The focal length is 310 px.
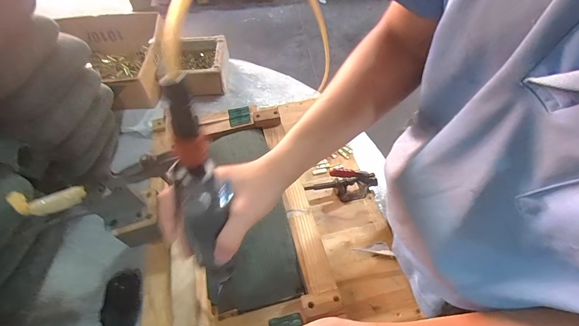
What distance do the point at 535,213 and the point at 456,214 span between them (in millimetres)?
61

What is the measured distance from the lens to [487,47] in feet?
0.745

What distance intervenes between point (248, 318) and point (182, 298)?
4.11 inches

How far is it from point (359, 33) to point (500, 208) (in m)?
2.514

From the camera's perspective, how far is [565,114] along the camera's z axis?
0.183 m

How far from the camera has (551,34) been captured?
175 mm

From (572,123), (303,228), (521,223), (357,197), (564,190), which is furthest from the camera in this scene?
(357,197)

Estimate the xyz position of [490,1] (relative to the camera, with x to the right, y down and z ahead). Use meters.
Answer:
(0.135, -0.109, 0.210)

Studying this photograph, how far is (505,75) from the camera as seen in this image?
8.08 inches

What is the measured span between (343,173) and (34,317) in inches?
22.82

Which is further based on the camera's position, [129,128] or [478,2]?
[129,128]

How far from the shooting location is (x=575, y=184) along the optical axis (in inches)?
7.61

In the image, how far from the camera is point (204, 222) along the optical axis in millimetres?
314

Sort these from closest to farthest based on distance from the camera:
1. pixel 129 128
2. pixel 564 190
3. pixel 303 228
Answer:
pixel 564 190 → pixel 303 228 → pixel 129 128

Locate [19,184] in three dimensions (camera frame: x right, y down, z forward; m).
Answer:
(-0.412, 0.033, 0.477)

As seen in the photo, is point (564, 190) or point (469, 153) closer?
point (564, 190)

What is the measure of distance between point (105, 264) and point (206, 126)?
332 mm

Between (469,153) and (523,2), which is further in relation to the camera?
(469,153)

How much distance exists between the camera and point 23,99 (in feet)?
1.543

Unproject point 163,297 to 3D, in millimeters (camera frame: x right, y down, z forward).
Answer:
(-190, 204, 472)

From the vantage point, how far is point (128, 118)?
0.768 metres

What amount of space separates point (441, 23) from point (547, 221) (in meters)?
0.171

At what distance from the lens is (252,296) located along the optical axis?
483mm
